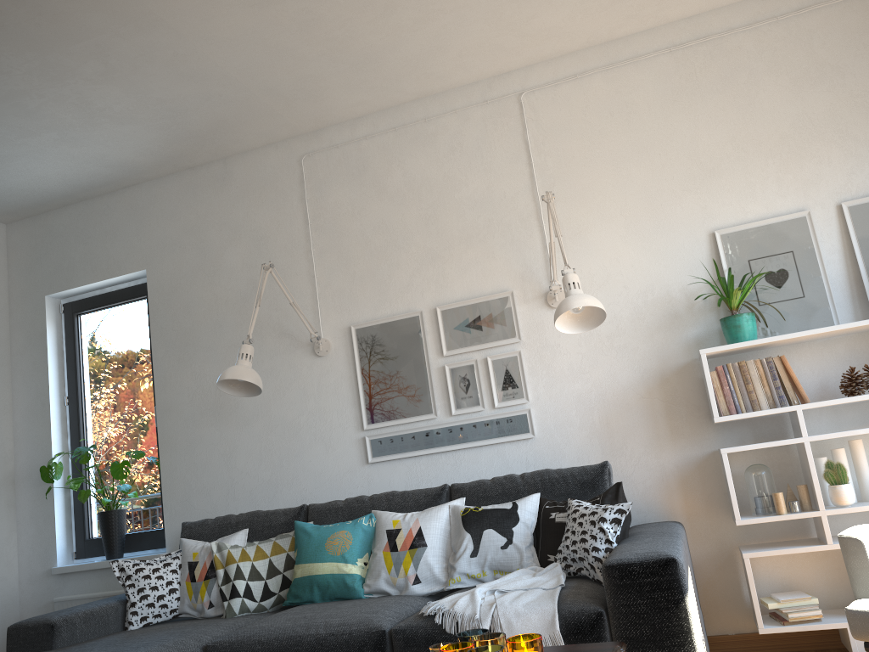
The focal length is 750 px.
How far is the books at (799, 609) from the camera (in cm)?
291.2
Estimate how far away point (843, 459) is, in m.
2.933
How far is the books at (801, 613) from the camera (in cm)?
290.6
